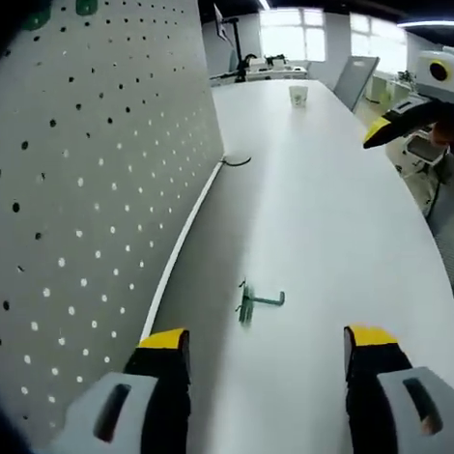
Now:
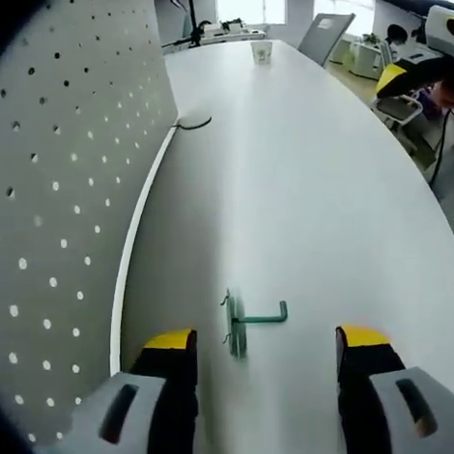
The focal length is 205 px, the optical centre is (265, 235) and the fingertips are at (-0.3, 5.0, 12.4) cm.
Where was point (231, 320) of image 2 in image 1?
[243, 297]
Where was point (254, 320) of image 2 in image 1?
[260, 300]
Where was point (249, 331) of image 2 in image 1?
[255, 308]
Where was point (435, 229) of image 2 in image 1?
[427, 255]
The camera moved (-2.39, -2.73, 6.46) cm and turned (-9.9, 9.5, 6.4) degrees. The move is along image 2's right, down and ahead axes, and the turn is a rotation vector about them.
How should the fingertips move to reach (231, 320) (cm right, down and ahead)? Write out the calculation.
Same point in image 1: (243, 297)
Lens distortion: small
Corrected for the turn = (243, 297) rotated by (9.9, -9.5, -6.4) degrees = (214, 265)
Disparity in y = 265 - 320 = -55 px
Pixels from centre = 265 - 235 = 30 px
Depth = (focal length * move down - pixels from centre * move ahead) / disparity = (205 * (-2.73) - 30 * 6.46) / (-55) = (-559.65 - 193.8) / (-55) = -753.45 / (-55) = 13.7 cm
Right of the camera ~ -2.4 cm
Down from the camera ~ 6.1 cm
Offset = (right, down, depth) - fingertips = (-2.4, 6.1, 13.7) - (-0.3, 5.0, 12.4) = (-2.1, 1.1, 1.3) cm
Would the fingertips close on that exact spot? maybe
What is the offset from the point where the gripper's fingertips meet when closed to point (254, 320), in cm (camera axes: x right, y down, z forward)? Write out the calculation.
Same point in image 1: (260, 300)
Lens distortion: small
Corrected for the turn = (260, 300) rotated by (9.9, -9.5, -6.4) degrees = (232, 265)
Disparity in y = 265 - 320 = -55 px
Pixels from centre = 265 - 235 = 30 px
Depth = (focal length * move down - pixels from centre * move ahead) / disparity = (205 * (-2.73) - 30 * 6.46) / (-55) = (-559.65 - 193.8) / (-55) = -753.45 / (-55) = 13.7 cm
Right of the camera ~ -0.8 cm
Down from the camera ~ 6.0 cm
Offset = (right, down, depth) - fingertips = (-0.8, 6.0, 13.7) - (-0.3, 5.0, 12.4) = (-0.5, 1.0, 1.3) cm
Would the fingertips close on that exact spot? maybe
